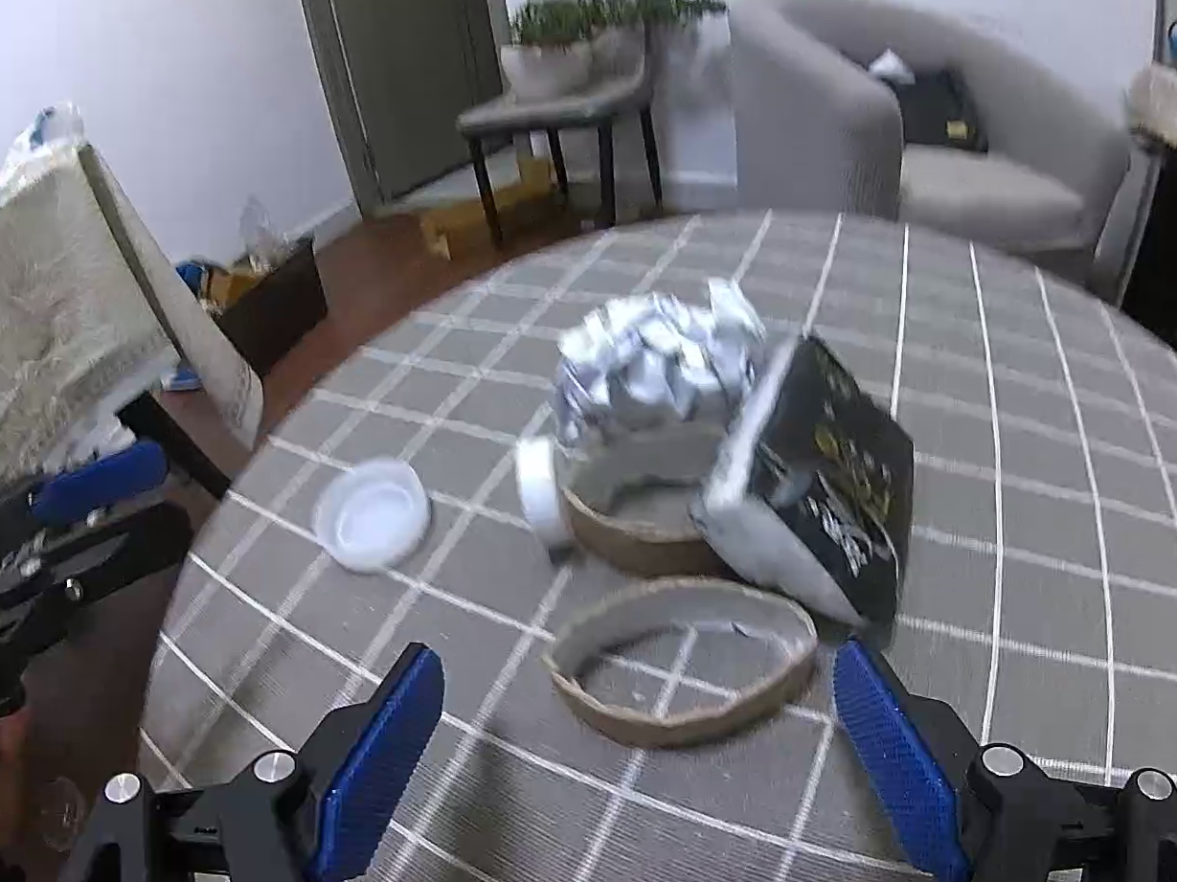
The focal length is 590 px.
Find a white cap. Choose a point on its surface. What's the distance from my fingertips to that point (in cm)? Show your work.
Where the fingertips would meet: at (641, 646), depth ≈ 12.9 cm
White cap: at (540, 484), depth ≈ 15.2 cm
Ahead = object depth - fingertip depth = 15.2 - 12.9 = 2.3 cm
Right of the fingertips ≈ -2.6 cm
Down from the fingertips ≈ -3.6 cm
Distance = √(ahead² + right² + down²) = √(2.3² + (-2.6)² + (-3.6)²) = 5.0 cm
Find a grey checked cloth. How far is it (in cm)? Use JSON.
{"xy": [1069, 449], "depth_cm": 17.6}
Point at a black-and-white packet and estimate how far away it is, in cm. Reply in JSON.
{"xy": [815, 488], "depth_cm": 13.1}
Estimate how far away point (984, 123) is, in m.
0.913
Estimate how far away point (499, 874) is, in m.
0.109
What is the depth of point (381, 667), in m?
0.148
